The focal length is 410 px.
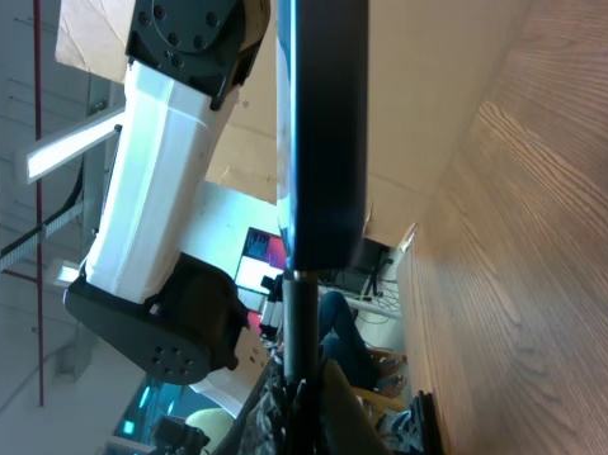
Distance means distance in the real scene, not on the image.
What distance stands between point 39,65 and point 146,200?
10.587 ft

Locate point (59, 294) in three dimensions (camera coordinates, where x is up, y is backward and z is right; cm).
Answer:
(-56.1, -346.2, -204.1)

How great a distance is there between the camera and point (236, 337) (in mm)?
375

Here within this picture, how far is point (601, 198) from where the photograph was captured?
388mm

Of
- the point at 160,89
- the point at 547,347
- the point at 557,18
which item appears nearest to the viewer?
the point at 160,89

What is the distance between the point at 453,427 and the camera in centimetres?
49.3

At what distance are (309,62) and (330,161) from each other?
16 mm

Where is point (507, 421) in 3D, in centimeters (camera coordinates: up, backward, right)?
(-19.5, -40.7, 20.4)

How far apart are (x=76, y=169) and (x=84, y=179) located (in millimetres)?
98

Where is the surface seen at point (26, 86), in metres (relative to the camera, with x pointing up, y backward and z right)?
(0.976, -2.868, -1.924)

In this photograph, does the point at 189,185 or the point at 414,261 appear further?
the point at 414,261

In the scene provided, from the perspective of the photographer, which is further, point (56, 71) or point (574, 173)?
point (56, 71)

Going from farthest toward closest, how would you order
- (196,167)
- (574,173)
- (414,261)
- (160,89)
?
(414,261)
(574,173)
(196,167)
(160,89)

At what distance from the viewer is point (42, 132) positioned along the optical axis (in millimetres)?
3070

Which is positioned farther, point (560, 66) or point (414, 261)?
point (414, 261)

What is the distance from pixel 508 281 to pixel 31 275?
367.6 centimetres

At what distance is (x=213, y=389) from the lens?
356 mm

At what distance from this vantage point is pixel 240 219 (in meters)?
3.527

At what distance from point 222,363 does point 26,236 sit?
325.5cm

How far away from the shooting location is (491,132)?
26.46 inches

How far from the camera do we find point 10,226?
10.131ft

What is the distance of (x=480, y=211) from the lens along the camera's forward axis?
0.618 m

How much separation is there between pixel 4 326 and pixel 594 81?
12.766ft
